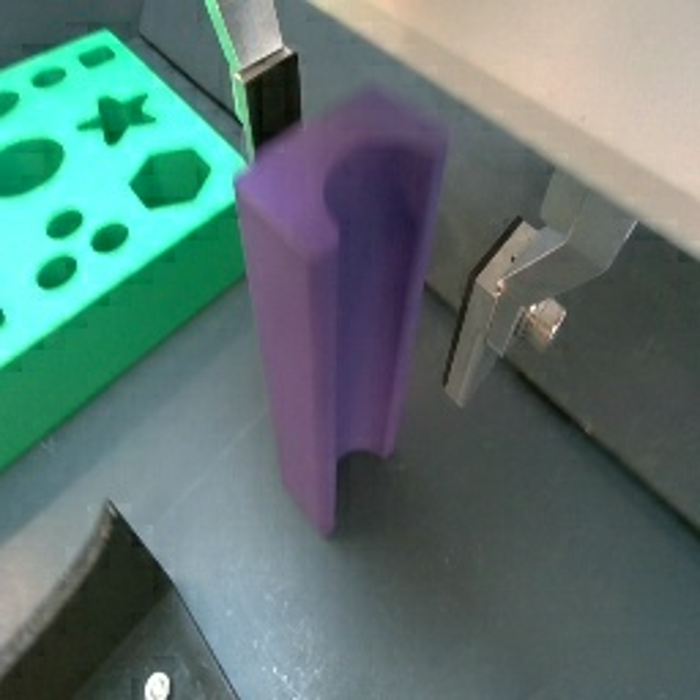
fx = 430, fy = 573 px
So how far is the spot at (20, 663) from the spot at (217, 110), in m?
roughly 0.363 metres
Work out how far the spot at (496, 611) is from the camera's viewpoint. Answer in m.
roughly 0.208 metres
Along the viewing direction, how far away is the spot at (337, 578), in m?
roughly 0.214 metres
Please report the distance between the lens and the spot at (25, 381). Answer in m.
roughly 0.222 metres
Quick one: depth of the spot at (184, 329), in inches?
roughly 11.2 inches
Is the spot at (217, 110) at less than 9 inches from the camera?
nope
